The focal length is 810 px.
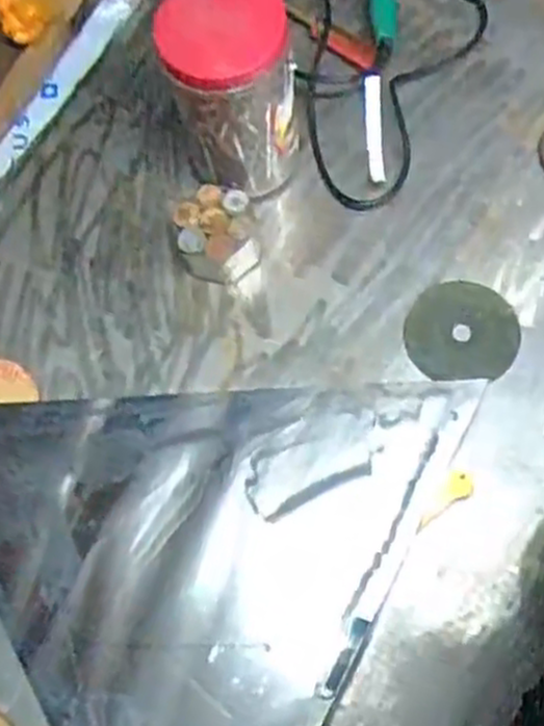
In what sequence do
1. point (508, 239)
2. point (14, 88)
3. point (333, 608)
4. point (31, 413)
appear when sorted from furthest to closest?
point (14, 88), point (508, 239), point (31, 413), point (333, 608)

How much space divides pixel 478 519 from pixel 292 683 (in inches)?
7.84

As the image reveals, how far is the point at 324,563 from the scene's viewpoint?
1.898 ft

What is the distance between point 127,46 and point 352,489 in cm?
51.7

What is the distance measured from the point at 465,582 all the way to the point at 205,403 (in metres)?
0.249

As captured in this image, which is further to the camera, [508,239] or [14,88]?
[14,88]

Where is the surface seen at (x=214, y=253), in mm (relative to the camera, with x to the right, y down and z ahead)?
(-50, -95, 714)

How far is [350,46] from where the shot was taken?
815 mm

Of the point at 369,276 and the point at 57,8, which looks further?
the point at 57,8

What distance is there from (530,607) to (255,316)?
336mm

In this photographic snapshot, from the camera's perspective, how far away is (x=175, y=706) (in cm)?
55.1

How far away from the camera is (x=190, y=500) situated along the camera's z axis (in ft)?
1.971

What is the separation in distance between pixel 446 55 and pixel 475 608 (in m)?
0.533

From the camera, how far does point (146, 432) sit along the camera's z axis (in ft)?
2.055

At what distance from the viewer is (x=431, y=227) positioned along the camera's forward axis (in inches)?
29.16

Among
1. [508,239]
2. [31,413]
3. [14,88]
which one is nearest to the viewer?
[31,413]

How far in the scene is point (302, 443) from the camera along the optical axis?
0.609 m

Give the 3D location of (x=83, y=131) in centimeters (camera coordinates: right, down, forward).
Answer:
(-18.3, -22.5, 80.9)

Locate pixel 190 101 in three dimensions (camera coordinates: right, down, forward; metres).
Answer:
(-0.066, -0.212, 0.675)

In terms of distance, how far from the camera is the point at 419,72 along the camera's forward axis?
2.652 ft

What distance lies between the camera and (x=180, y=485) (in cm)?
60.7

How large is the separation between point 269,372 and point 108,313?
0.162m

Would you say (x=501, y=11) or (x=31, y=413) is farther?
(x=501, y=11)
